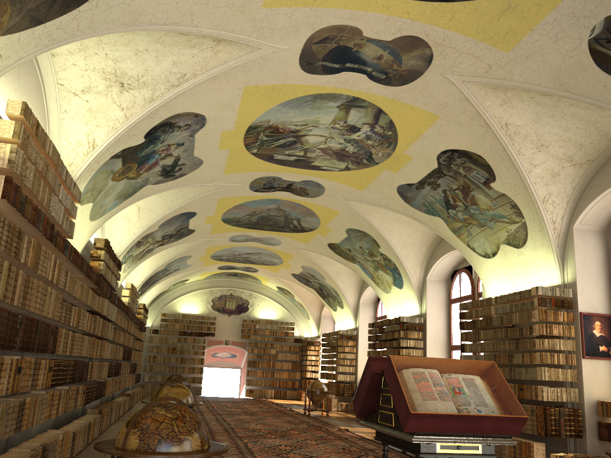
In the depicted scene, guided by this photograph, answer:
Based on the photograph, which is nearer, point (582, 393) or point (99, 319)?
point (582, 393)

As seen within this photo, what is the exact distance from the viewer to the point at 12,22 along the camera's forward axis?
20.0 feet

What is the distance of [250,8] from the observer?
8555 mm

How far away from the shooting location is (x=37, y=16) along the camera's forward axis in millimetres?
6340

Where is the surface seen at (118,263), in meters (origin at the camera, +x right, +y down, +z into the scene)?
(-5.73, 1.07, 16.90)

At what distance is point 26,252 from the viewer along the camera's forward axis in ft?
24.3

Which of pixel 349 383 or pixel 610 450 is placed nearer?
pixel 610 450

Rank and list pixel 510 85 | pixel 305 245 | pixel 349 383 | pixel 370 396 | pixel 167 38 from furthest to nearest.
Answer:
pixel 349 383
pixel 305 245
pixel 510 85
pixel 167 38
pixel 370 396

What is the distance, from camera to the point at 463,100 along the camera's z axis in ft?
36.4

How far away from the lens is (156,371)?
33.3 m

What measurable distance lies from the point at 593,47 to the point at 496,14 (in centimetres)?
157

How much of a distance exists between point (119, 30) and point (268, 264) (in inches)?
913

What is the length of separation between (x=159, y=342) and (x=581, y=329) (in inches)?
1052

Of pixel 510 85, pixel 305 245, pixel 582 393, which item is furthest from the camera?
pixel 305 245

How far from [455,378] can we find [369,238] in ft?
47.7

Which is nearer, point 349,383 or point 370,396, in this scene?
point 370,396

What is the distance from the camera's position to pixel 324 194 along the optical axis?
1802 cm

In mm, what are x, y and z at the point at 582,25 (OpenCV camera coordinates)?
(4170, -3064, 8383)

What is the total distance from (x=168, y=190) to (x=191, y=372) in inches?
773

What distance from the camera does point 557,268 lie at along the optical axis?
503 inches

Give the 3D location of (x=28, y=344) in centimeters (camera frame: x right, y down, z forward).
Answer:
(-397, 165, 789)

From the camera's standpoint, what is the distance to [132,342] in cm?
2437

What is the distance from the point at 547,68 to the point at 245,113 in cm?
612
